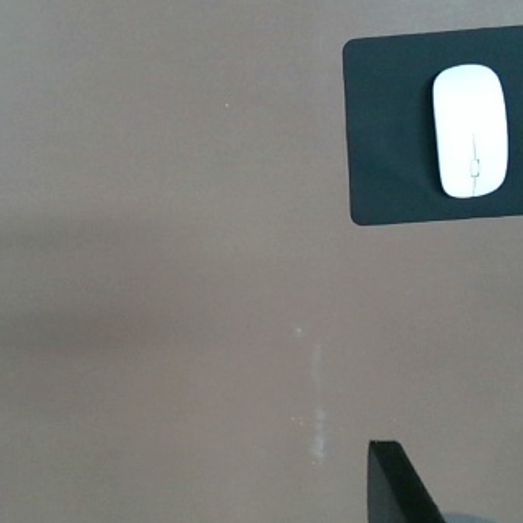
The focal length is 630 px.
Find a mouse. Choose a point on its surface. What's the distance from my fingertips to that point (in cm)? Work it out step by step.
Where the fingertips would meet: at (184, 454), depth ≈ 16.4 cm
Mouse: at (470, 112), depth ≈ 52.1 cm
Forward = object depth - fingertip depth = 52.1 - 16.4 = 35.7 cm
Right of the fingertips ≈ 21.4 cm
Down from the fingertips ≈ -14.8 cm
Straight-line distance = √(forward² + right² + down²) = √(35.7² + 21.4² + (-14.8)²) = 44.2 cm
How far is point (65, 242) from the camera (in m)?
0.580
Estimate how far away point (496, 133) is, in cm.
52.2
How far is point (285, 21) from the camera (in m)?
0.534
